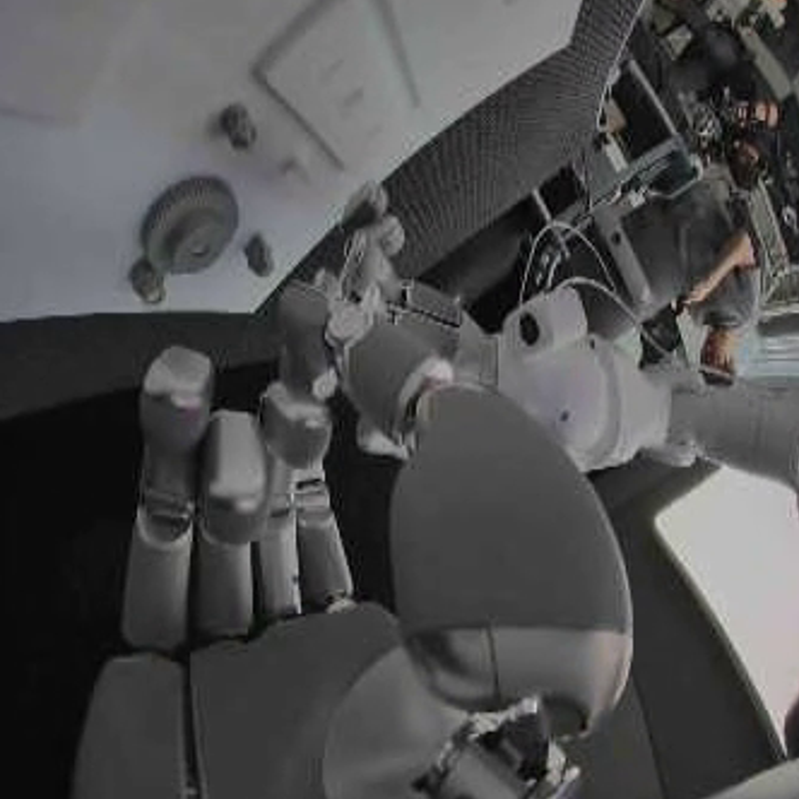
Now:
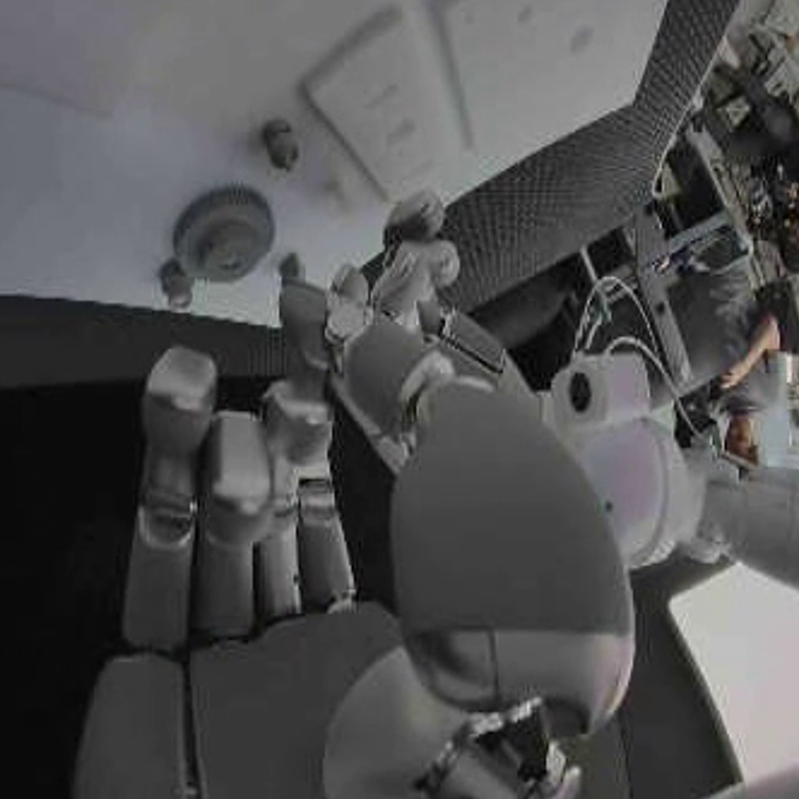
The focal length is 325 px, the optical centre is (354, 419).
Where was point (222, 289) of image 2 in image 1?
[194, 280]
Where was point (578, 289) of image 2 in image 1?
[534, 231]
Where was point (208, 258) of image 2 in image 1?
[177, 251]
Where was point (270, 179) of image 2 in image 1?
[231, 163]
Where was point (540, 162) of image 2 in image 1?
[484, 111]
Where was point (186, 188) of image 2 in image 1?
[152, 185]
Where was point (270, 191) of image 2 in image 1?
[232, 175]
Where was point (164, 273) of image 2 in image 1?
[135, 273]
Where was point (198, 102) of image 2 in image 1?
[160, 99]
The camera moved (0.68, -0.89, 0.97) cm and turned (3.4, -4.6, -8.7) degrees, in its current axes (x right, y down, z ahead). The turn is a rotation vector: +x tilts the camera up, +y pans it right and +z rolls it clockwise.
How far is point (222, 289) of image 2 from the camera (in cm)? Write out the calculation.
Match in image 1: (194, 280)
Lens distortion: too large to triangulate
Estimated depth ≈ 23.3 cm
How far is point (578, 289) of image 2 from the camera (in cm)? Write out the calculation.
Match in image 1: (534, 231)
Lens distortion: too large to triangulate
Estimated depth ≈ 117.8 cm
